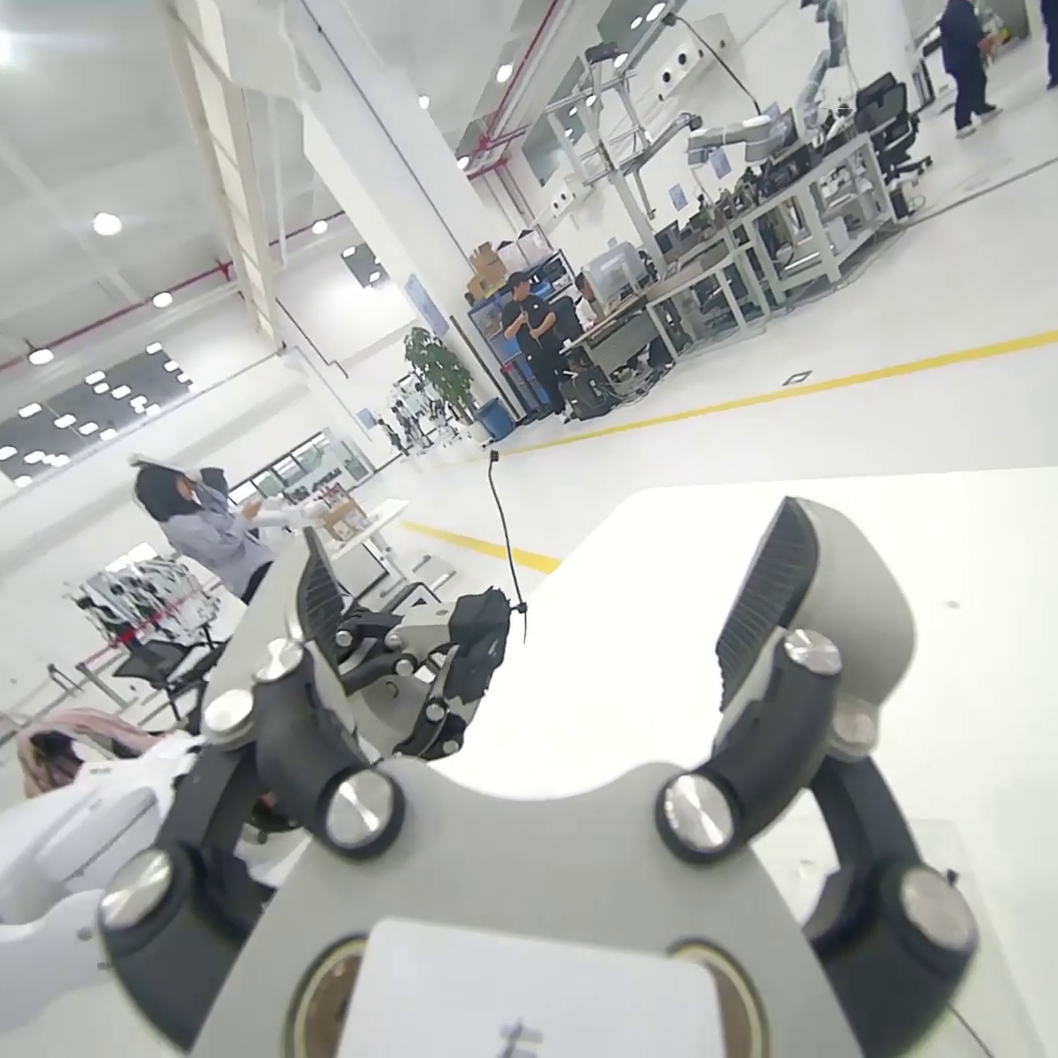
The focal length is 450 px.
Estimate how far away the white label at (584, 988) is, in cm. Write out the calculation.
Actual size ≈ 3.7 cm
Edge pixels: (356, 988), (714, 988)
Apparent size = 714 - 356 = 358 px
Distance = focal length * actual size / apparent size = 450 * 3.7 / 358 = 4.7 cm
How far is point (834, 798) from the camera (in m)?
0.077
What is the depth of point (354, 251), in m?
6.495
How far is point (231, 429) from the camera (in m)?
6.343
